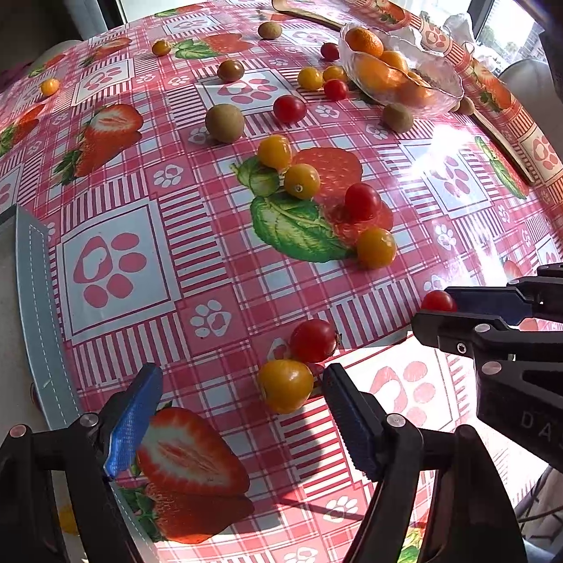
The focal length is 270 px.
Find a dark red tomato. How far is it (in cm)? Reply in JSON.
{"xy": [315, 339], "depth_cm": 11.1}
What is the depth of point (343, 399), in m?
0.090
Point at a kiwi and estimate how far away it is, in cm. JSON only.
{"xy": [223, 120], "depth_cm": 13.7}
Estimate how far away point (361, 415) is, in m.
0.077
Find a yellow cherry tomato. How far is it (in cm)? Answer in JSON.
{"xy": [286, 382], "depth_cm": 10.4}
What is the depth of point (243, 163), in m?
0.152
